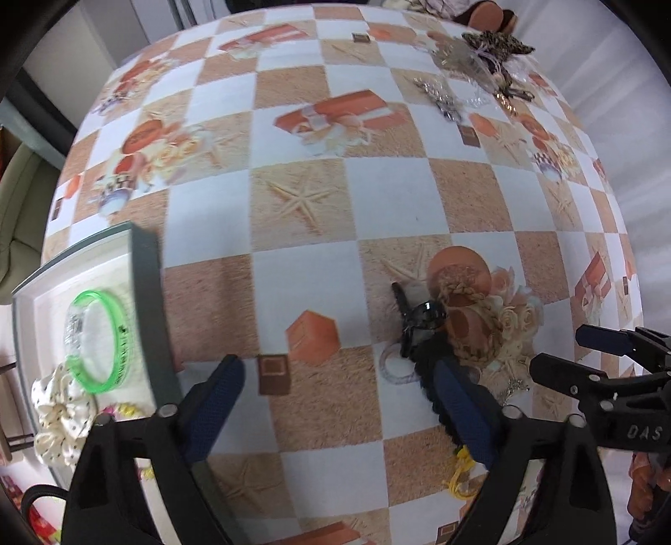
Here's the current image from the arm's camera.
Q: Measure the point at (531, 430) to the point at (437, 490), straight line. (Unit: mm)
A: Approximately 138 mm.
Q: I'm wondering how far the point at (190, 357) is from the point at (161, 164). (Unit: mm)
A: Approximately 155 mm.
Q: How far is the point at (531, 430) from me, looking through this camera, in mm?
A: Approximately 55 mm.
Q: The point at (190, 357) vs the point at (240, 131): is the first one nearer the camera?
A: Yes.
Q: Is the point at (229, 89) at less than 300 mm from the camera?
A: Yes.
